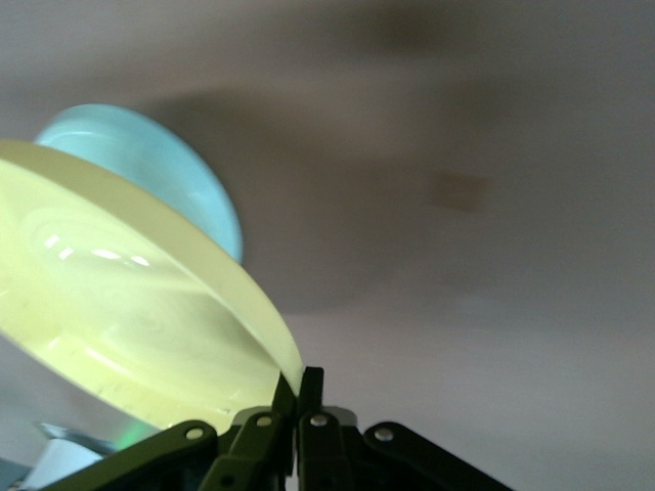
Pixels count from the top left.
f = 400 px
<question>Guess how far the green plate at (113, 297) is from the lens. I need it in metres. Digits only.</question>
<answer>0.18</answer>
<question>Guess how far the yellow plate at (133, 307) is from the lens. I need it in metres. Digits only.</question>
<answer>0.18</answer>
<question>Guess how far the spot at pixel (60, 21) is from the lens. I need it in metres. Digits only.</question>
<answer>0.24</answer>
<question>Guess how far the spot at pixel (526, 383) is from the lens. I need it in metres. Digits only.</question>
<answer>0.30</answer>
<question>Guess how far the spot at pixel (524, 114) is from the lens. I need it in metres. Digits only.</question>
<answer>0.20</answer>
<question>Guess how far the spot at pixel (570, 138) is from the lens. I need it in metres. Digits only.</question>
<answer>0.20</answer>
